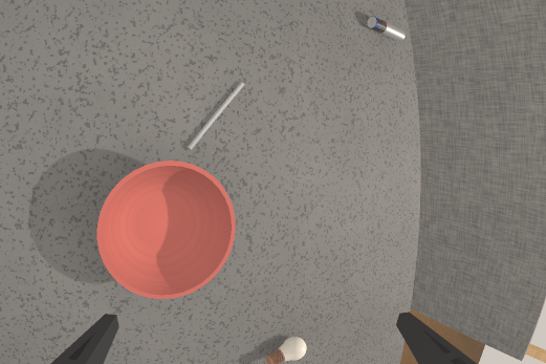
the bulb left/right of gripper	right
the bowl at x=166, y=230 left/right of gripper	left
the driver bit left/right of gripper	left
